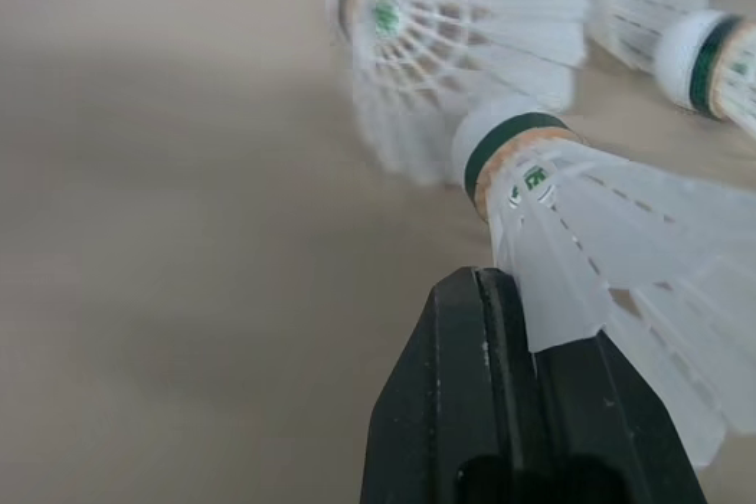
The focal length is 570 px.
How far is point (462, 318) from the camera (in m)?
0.070
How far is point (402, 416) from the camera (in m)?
0.062
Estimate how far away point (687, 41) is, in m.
0.145
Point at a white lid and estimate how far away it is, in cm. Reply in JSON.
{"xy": [680, 43], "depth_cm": 14.6}
